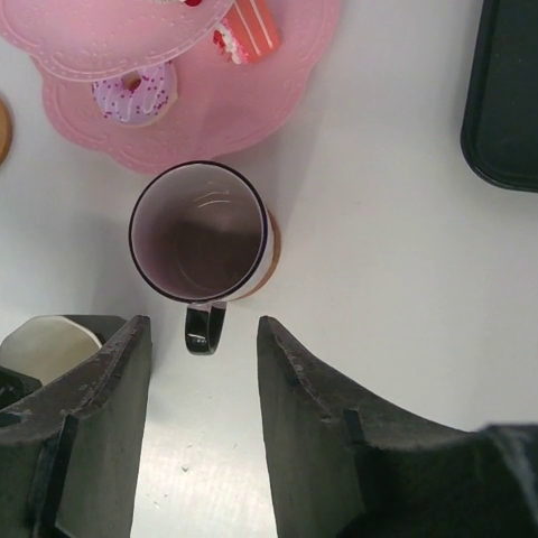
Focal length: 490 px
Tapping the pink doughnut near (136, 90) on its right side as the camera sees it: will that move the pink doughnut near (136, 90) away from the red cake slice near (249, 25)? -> yes
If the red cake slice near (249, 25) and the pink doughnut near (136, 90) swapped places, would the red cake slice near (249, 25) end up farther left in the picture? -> yes
